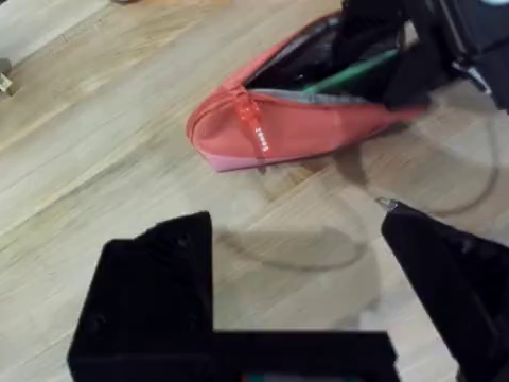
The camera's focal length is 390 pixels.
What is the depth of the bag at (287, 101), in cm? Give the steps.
Physical size ~ 21.2 cm
Opposite edges: (192, 143), (396, 55)
Apparent size = sqrt((396 - 192)**2 + (143 - 55)**2) = 222 px
Depth = focal length * physical size / apparent size = 390 * 21.2 / 222 = 37.2 cm
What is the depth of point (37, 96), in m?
0.47
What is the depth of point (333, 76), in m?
0.38
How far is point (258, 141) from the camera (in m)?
0.38
